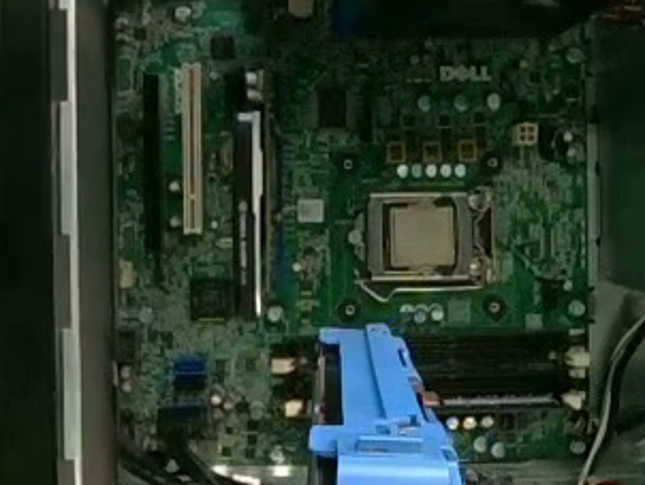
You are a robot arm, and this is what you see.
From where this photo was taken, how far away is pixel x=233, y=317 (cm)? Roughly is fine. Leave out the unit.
44
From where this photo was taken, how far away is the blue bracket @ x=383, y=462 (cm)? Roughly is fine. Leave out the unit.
14
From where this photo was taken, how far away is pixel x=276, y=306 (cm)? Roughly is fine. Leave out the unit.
44
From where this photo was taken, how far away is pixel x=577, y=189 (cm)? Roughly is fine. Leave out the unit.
44
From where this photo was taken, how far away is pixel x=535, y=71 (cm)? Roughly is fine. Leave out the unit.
43
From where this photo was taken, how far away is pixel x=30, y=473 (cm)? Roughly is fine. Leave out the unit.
28
